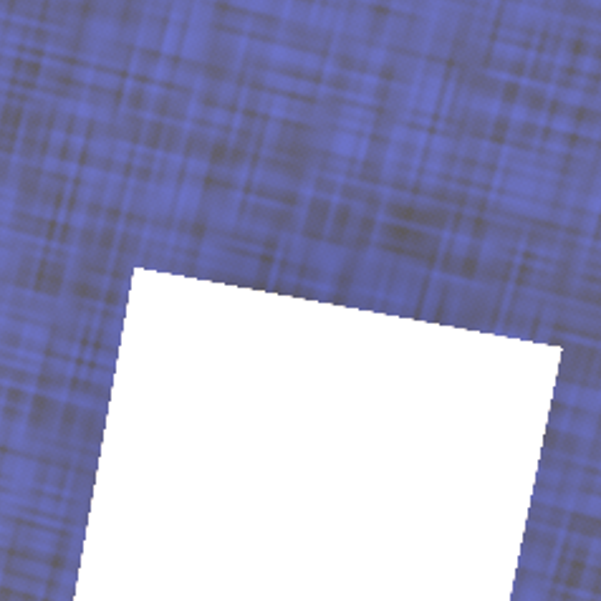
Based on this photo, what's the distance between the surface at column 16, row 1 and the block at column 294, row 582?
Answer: Around 128 millimetres.
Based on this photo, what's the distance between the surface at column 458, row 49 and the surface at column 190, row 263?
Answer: Around 66 millimetres.
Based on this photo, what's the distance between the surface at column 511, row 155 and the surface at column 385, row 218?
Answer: Around 27 millimetres.
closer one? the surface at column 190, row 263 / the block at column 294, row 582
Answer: The block at column 294, row 582.
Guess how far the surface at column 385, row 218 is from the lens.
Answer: Around 185 millimetres.
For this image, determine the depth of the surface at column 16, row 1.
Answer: Around 186 millimetres.
